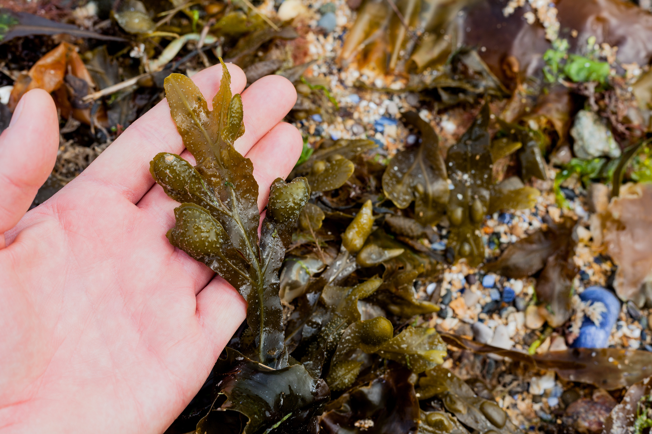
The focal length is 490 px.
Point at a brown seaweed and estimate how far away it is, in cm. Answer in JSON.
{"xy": [418, 175], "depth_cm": 23.4}
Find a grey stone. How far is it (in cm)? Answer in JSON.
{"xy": [592, 137], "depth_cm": 26.2}
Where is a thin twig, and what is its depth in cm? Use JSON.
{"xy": [137, 77], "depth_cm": 23.0}
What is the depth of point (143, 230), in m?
0.173
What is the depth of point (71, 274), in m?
0.159
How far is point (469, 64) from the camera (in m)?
0.269
